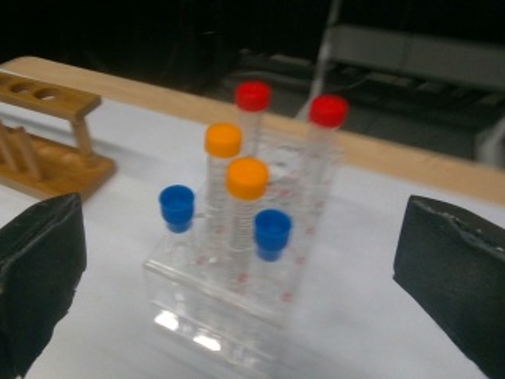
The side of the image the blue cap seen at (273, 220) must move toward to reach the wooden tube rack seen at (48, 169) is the left.
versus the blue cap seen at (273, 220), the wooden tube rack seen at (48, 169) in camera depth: farther
